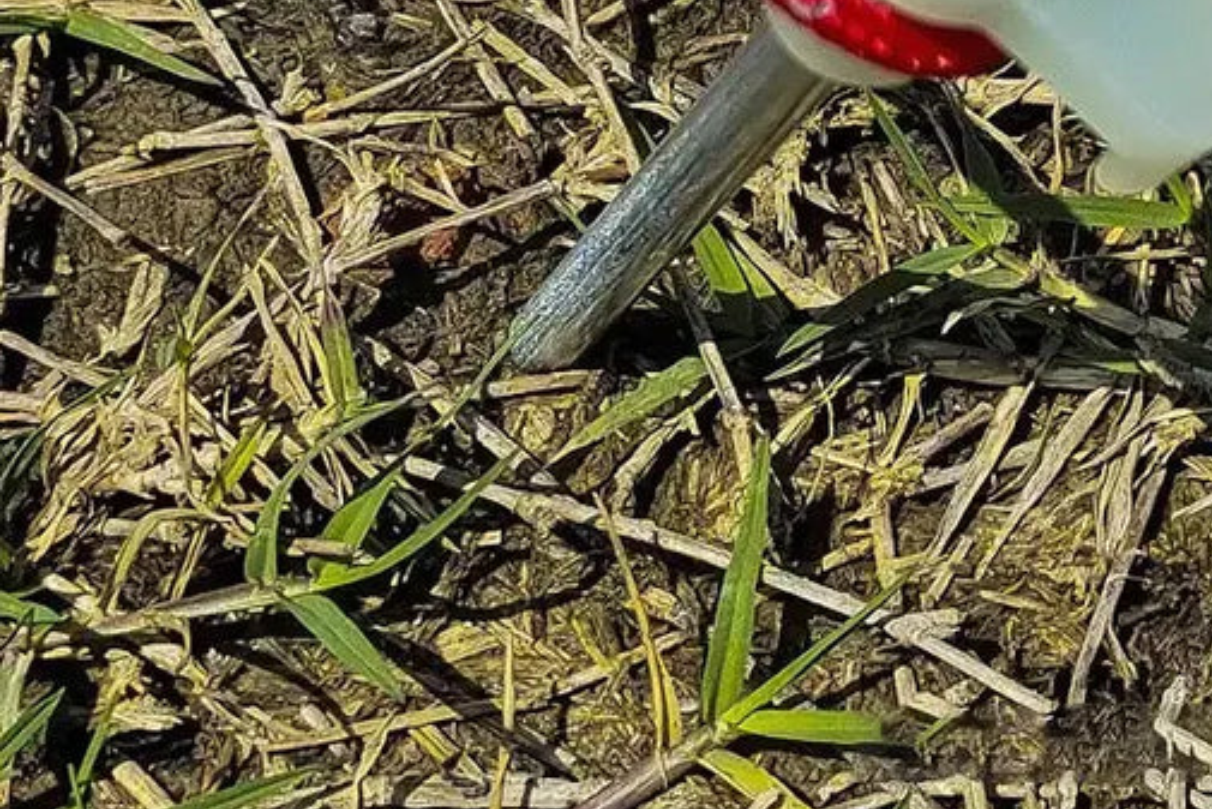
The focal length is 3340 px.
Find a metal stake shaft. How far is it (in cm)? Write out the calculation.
Location: (668, 200)
Edge pixels: (522, 366), (793, 58)
Size in the image = √((793 − 522)² + (366 − 58)²) = 410 px
True size ≈ 4.2 cm
Depth = focal length × true size / size in the image = 3340 × 4.2 / 410 = 34.2 cm
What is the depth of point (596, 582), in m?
0.37
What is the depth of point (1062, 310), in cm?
38.6
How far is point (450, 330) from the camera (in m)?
0.39
